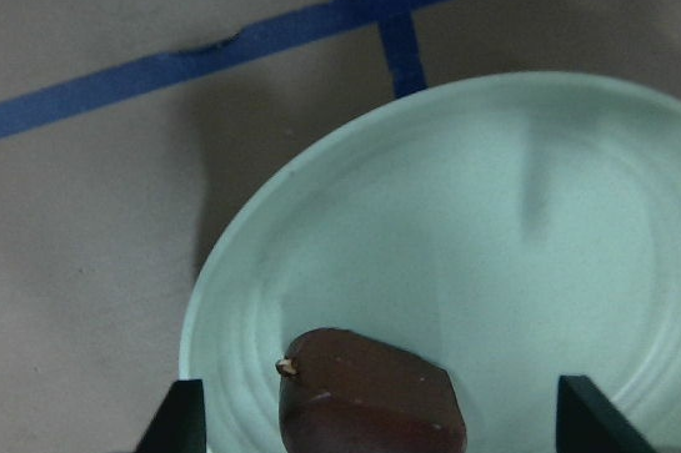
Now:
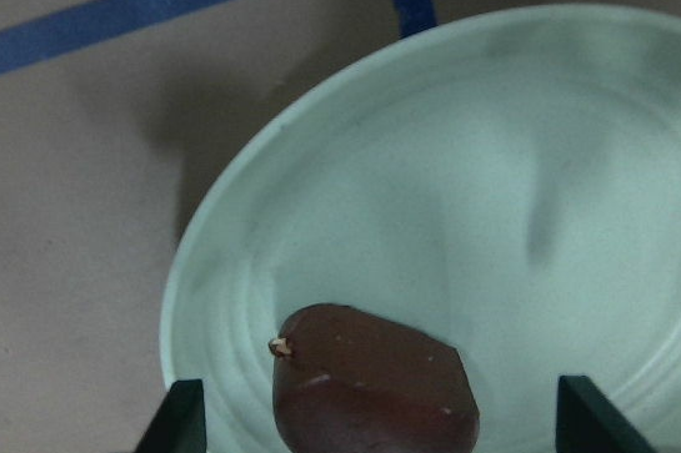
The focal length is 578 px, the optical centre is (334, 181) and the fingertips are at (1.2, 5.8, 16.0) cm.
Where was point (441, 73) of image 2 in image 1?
[430, 125]
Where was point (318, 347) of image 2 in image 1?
[319, 367]
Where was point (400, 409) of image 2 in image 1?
[393, 424]
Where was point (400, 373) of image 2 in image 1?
[394, 392]
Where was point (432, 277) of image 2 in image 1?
[424, 304]
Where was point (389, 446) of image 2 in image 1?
out of view
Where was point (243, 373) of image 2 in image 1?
[251, 392]
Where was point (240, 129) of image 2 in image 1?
[253, 172]
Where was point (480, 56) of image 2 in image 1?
[464, 112]
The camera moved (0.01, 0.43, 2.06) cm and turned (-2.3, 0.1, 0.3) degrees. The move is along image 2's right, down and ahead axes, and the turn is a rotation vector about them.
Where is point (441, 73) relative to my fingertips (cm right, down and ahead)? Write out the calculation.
Same point in image 1: (430, 125)
Lens distortion: small
With the camera's turn undone = (430, 125) rotated by (2.3, -0.1, -0.3) degrees = (429, 101)
Disparity in y = 101 - 73 = 28 px
Pixels from centre = 101 - 181 = -80 px
Depth = (focal length · move down - pixels from centre · move ahead) / disparity = (578 · 0.43 - (-80) · 2.06) / 28 = (248.54 - (-164.8)) / 28 = 413.34 / 28 = 14.8 cm
Right of the camera = (x - centre x) · depth / focal length = (441 - 334) · 14.8 / 578 = 2.7 cm
Down from the camera = (y - centre y) · depth / focal length = (73 - 181) · 14.8 / 578 = -2.8 cm
From the fingertips = (right, down, depth) - fingertips = (2.7, -2.8, 14.8) - (1.2, 5.8, 16.0) = (1.5, -8.6, -1.2) cm
Is that point where the fingertips would close? no
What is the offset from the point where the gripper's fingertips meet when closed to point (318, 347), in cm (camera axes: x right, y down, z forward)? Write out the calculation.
Same point in image 1: (319, 367)
Lens distortion: small
With the camera's turn undone = (319, 367) rotated by (2.3, -0.1, -0.3) degrees = (319, 342)
Disparity in y = 342 - 347 = -5 px, too small to triangulate
Depth ≈ 16.6 cm
Right of the camera = (x - centre x) · depth / focal length = (318 - 334) · 16.6 / 578 = -0.5 cm
Down from the camera = (y - centre y) · depth / focal length = (347 - 181) · 16.6 / 578 = 4.8 cm
From the fingertips = (right, down, depth) - fingertips = (-0.5, 4.8, 16.6) - (1.2, 5.8, 16.0) = (-1.7, -1.0, 0.6) cm
Is that point where the fingertips would close? maybe
